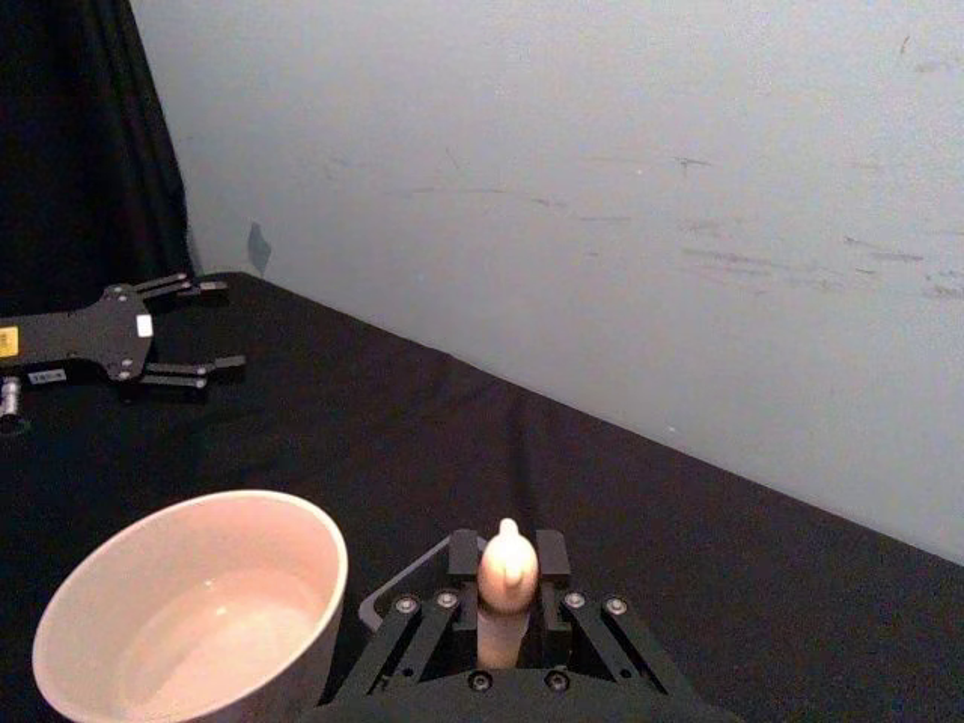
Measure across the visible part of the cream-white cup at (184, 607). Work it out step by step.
Physical size ≈ 12.9 cm
Edge pixels: (48, 607), (341, 607)
Size in pixels = 341 - 48 = 293 px
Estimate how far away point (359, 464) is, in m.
0.465
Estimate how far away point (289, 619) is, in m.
0.321
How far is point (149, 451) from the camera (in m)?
0.486
